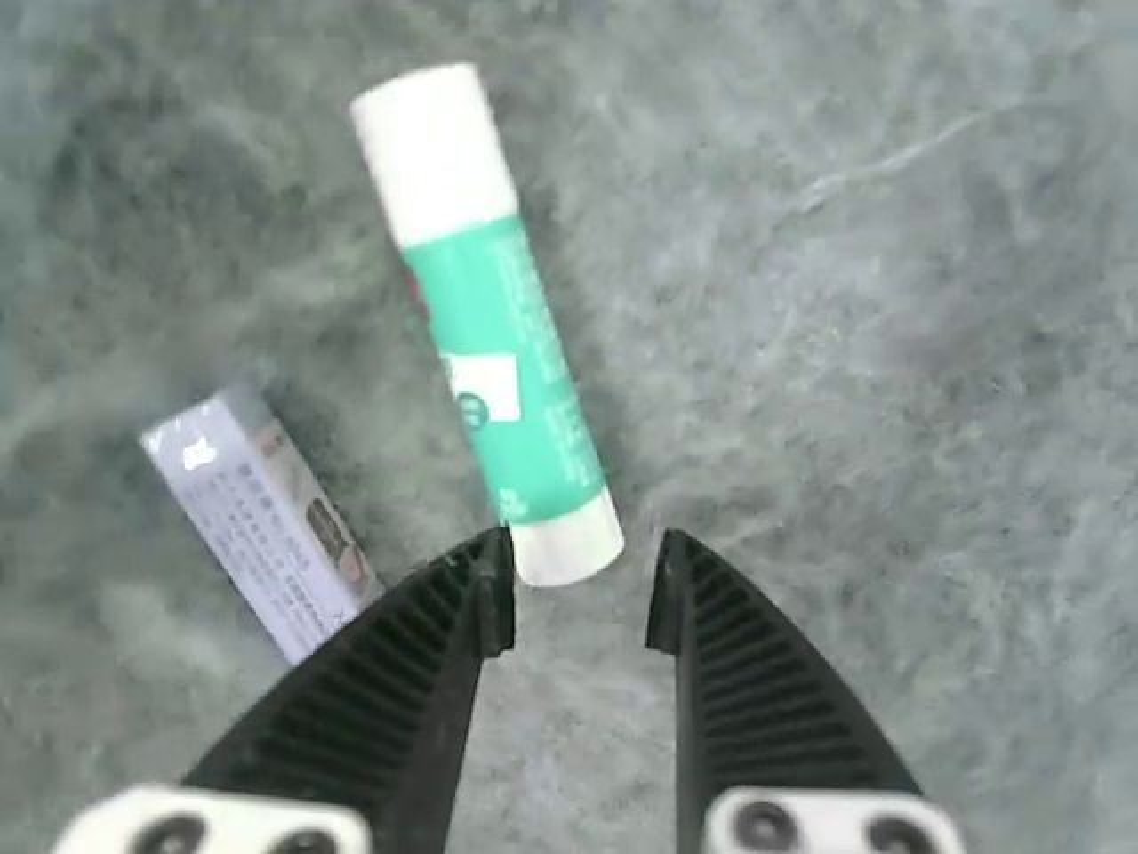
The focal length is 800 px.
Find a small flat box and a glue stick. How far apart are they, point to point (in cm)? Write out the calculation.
Small flat box: at (269, 516), depth: about 13.2 cm
Glue stick: at (500, 340), depth: about 12.7 cm
Offset in the image plane: about 4.8 cm
Depth offset = 13.2 - 12.7 = 0.5 cm
Distance = sqrt(offset in the image plane^2 + depth offset^2) = sqrt(4.8^2 + 0.5^2) = 4.8 cm
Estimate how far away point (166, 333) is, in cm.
13.8
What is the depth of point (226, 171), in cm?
13.2
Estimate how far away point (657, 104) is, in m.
0.14
